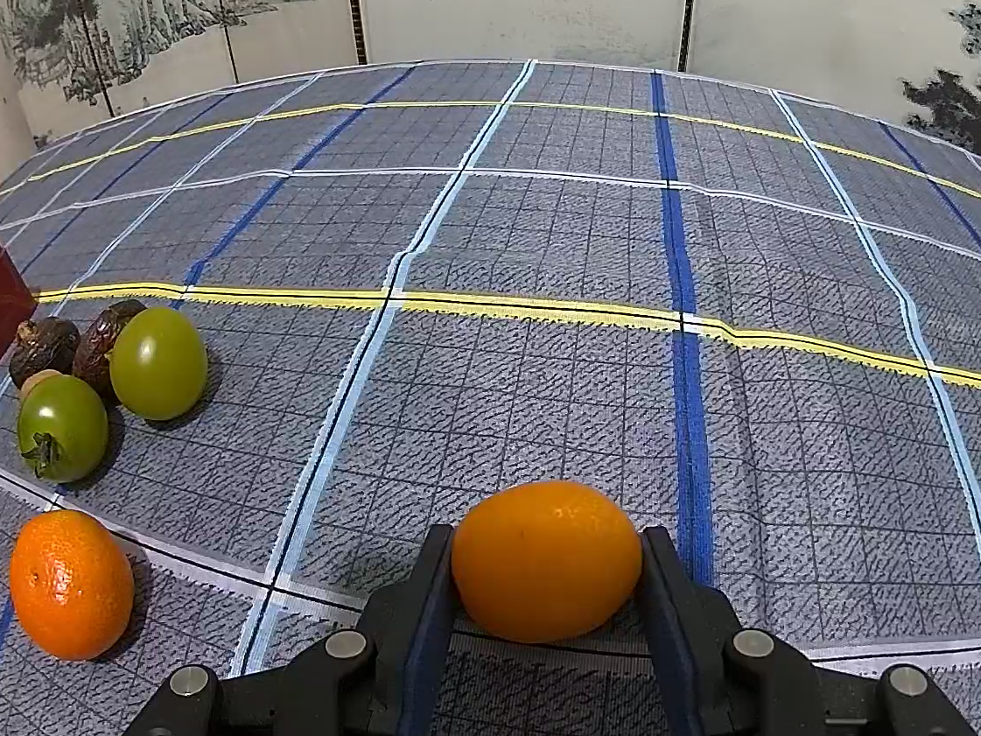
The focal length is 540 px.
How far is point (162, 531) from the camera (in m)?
0.127
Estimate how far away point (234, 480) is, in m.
0.139
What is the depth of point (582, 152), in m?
0.267
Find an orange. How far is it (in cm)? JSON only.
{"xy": [547, 558], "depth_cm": 9.6}
